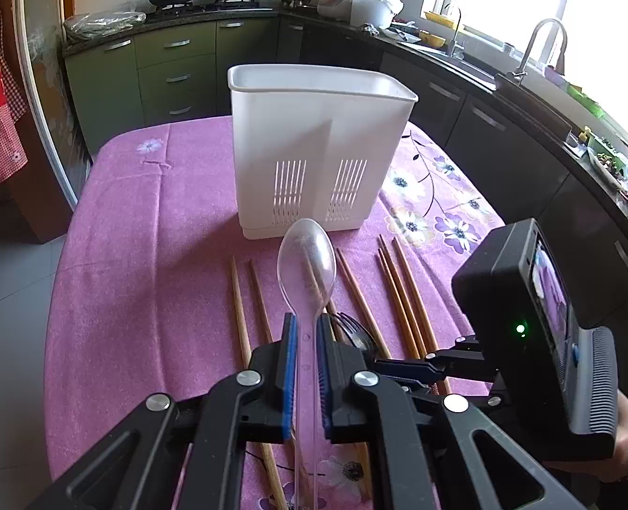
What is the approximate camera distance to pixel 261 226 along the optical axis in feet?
0.893

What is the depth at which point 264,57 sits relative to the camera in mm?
1493

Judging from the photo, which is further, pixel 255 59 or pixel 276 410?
pixel 255 59

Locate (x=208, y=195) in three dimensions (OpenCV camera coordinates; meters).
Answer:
(-0.123, -0.069, 0.317)

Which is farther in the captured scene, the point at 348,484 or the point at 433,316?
the point at 433,316

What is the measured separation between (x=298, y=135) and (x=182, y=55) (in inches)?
63.52

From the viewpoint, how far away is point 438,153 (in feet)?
1.531

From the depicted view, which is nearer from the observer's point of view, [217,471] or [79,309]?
[217,471]

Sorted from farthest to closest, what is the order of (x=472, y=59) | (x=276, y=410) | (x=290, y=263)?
1. (x=472, y=59)
2. (x=290, y=263)
3. (x=276, y=410)

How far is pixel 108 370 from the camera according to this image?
0.181m

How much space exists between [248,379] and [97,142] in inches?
75.03

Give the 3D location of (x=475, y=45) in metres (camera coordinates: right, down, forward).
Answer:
(0.815, -1.032, 0.983)

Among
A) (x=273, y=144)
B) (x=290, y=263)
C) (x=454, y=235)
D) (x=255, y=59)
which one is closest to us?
(x=290, y=263)

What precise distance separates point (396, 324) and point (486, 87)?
88.3 centimetres

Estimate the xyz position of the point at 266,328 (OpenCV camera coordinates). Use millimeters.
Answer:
(-38, 60, 230)

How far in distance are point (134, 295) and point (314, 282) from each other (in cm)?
18.8

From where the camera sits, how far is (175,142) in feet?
1.244

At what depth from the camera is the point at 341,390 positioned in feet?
0.251

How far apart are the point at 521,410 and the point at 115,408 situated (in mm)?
261

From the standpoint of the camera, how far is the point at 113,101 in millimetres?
1169

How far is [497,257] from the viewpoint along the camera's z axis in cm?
9.4

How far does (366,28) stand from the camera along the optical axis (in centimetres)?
92.2

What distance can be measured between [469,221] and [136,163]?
0.477 metres
